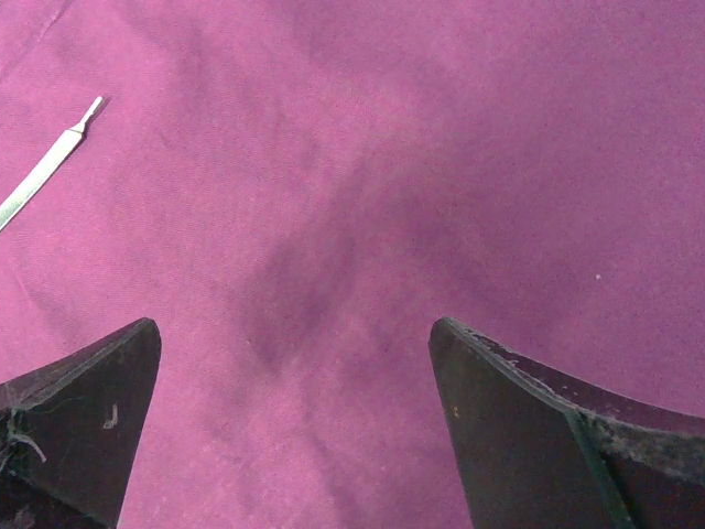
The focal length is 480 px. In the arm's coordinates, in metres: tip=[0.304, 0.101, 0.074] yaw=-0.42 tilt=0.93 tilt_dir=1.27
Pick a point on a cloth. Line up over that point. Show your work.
Cloth: pixel (361, 168)
Going straight down, the gripper lands at: (319, 316)
Error right in the image ≈ 0.020 m
Error up in the image ≈ 0.067 m
Image right, in the arm's axes = (cos(yaw), sin(yaw)) = (cos(-0.42), sin(-0.42)) = (0.913, -0.408)
Image up, in the arm's axes = (-sin(yaw), cos(yaw)) = (0.408, 0.913)
Move = error right * image right + error up * image up = 0.020 * (0.913, -0.408) + 0.067 * (0.408, 0.913) = (0.046, 0.053) m
New position = tip + move = (0.304, 0.101) + (0.046, 0.053) = (0.350, 0.154) m
Length of the move = sqrt(0.046^2 + 0.053^2) = 0.070 m
Lined up before the move (within 0.02 m)? 0.070 >= 0.02, so no
